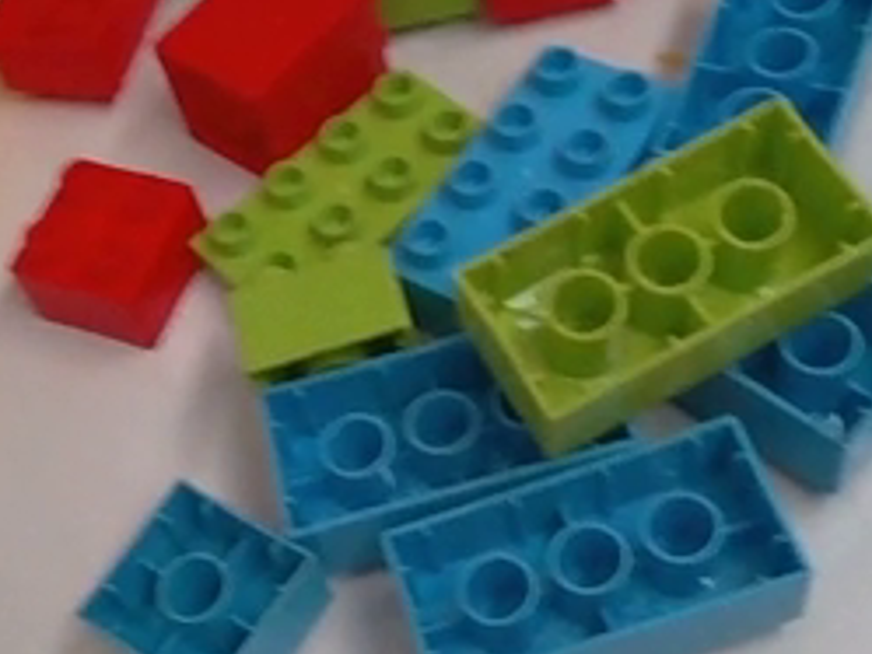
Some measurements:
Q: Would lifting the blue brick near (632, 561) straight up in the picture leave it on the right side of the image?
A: yes
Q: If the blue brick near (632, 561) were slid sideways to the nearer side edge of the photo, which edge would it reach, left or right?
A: right
